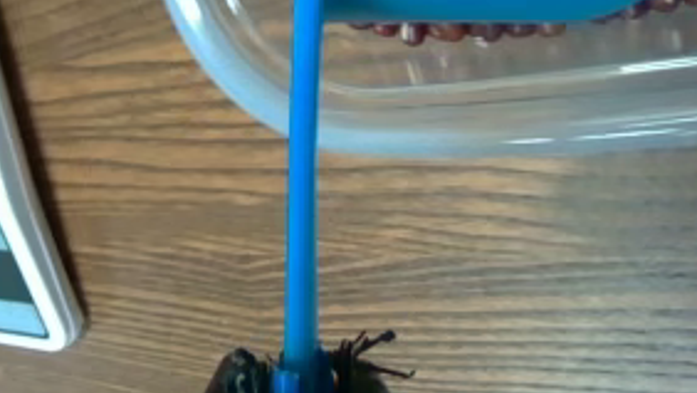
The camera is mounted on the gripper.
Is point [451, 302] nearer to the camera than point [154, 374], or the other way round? Point [451, 302] is closer.
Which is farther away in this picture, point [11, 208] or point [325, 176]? Point [11, 208] is further.
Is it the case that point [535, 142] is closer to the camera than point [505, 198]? yes
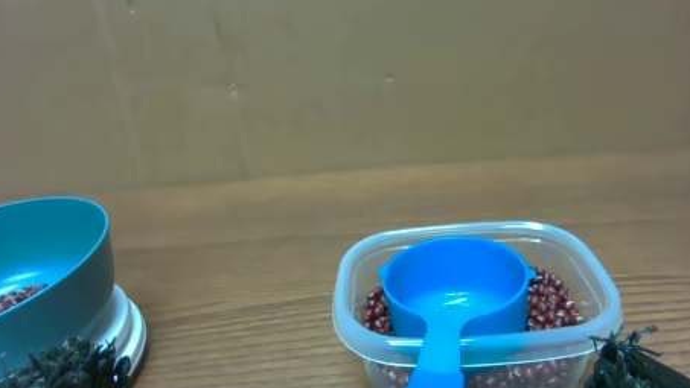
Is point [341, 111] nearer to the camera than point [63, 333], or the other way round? Point [63, 333] is closer.
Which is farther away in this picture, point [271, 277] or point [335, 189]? Point [335, 189] is further.
